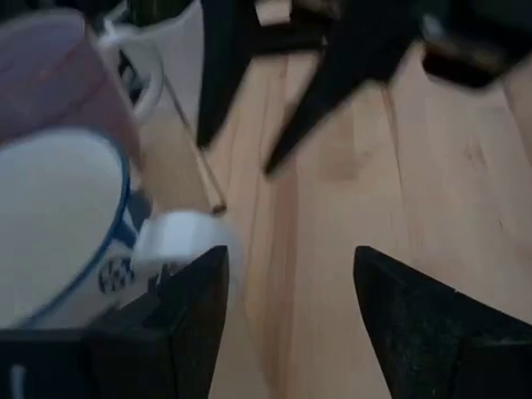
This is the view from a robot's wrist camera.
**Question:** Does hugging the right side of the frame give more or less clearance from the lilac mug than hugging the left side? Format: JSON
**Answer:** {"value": "more"}

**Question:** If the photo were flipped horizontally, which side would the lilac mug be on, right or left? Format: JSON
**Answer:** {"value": "right"}

